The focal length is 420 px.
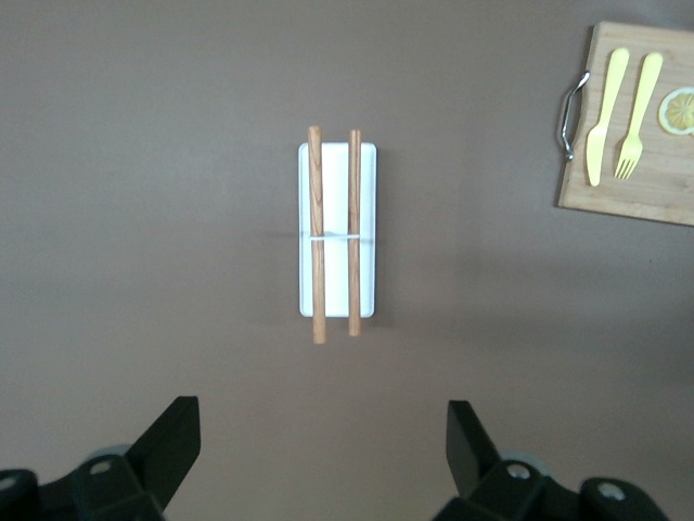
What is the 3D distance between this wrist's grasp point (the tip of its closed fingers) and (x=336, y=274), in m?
0.394

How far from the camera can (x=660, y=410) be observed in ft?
2.011

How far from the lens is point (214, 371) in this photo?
627 millimetres

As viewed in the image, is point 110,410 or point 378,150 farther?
point 110,410

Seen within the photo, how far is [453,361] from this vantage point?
0.613 m

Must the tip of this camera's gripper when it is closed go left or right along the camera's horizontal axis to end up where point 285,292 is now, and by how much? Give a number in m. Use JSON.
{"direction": "left", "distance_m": 0.083}

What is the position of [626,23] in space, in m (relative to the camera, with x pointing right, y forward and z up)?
(0.362, 0.548, 0.318)

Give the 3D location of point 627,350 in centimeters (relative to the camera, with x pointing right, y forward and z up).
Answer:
(40.1, 60.3, -12.3)

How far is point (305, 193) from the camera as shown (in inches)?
23.08

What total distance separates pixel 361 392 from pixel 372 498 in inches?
6.85

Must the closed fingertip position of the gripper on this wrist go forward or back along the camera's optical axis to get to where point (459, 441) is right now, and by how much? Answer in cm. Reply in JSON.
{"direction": "back", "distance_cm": 3.0}

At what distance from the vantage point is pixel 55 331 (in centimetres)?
62.6

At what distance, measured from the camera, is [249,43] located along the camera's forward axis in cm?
56.6

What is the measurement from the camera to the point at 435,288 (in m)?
0.601

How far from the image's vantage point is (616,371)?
23.93 inches

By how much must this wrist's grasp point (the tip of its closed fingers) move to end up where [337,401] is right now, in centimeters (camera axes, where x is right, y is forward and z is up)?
(-0.9, 46.2, -14.0)

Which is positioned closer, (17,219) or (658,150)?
(658,150)

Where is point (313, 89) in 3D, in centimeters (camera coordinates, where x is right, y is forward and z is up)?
(-5.0, 57.1, 23.9)

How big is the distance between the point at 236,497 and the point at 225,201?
457 millimetres

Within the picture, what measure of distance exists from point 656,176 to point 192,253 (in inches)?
25.51

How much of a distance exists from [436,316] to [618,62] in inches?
16.18

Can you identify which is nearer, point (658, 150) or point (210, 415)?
point (658, 150)

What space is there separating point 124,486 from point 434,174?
21.19 inches

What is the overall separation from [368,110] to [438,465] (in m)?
0.530

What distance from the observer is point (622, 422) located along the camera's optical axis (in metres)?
0.617
